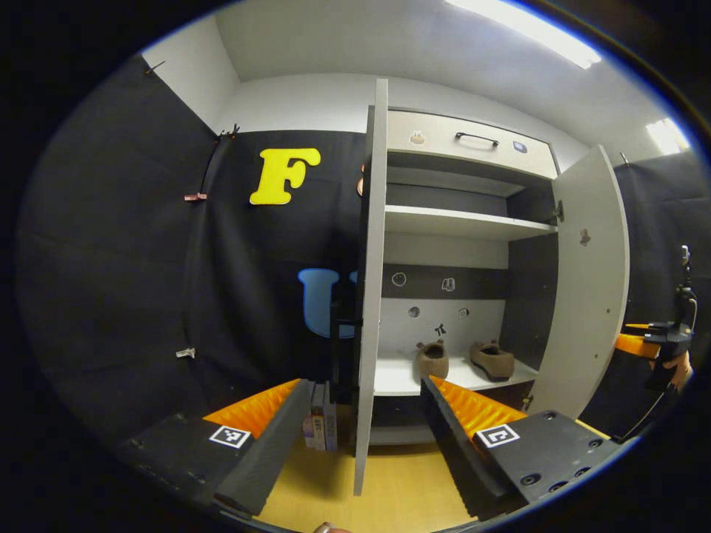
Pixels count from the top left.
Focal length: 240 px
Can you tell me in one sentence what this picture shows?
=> A gripper with orange fingertips faces an open white cabinet with a pair of brown shoes on a shelf, in a room hung with black sheets and decorated with a big yellow letter F.
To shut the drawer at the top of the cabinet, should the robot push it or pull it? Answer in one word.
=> Push
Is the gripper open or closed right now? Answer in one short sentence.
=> The gripper is open.
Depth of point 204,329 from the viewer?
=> That's 83.3cm.
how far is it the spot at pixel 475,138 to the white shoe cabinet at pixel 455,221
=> Around 27.6cm, point to point.
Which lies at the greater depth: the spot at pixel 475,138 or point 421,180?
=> That would be point 421,180.
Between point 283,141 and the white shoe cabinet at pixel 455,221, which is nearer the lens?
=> That would be the white shoe cabinet at pixel 455,221.
